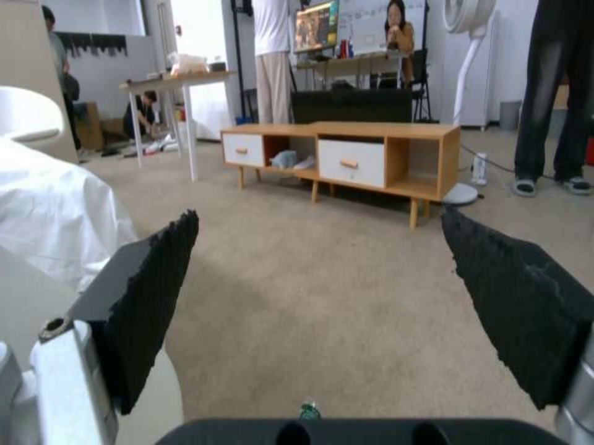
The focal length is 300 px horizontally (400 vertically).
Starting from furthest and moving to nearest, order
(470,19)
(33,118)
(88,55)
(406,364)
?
(88,55)
(33,118)
(470,19)
(406,364)

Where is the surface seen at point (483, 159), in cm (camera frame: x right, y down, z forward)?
(128.2, -33.2, 207.2)

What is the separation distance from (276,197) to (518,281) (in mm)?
2201

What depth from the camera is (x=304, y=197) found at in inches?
86.99

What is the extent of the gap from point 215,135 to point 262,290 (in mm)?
3614

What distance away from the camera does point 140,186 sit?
2.927m

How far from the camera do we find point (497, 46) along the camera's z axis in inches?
146.05

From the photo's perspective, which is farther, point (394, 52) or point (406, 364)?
point (394, 52)

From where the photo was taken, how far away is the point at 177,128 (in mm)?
4120

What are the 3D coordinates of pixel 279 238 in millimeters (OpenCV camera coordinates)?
(-99, 63, 1683)

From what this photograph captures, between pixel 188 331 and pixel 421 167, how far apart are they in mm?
1411

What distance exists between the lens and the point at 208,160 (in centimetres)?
360.4

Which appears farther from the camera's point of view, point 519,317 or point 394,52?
point 394,52

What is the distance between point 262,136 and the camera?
2.222m

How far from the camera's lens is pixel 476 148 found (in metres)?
2.943

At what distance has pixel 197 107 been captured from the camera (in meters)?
4.569

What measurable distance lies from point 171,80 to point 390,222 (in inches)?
90.86

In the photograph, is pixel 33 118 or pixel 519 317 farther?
pixel 33 118

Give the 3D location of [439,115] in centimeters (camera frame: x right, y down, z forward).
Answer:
(196.8, -113.1, 419.0)

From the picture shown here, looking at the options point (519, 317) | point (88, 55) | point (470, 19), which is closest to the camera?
point (519, 317)

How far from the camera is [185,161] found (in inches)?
146.60

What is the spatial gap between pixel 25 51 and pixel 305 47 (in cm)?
275.9

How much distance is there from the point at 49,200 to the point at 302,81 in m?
3.401
